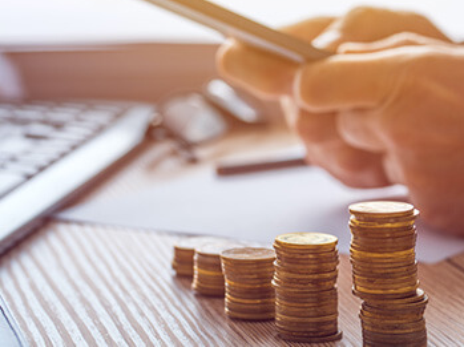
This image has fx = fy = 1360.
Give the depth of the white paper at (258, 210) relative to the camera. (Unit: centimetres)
70.2cm
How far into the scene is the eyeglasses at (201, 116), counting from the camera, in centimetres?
101.1cm
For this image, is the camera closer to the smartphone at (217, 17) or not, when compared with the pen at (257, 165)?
yes
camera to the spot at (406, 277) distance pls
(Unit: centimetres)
48.2cm
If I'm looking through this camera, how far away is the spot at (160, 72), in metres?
1.131m
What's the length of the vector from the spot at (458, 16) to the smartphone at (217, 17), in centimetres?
78.3cm
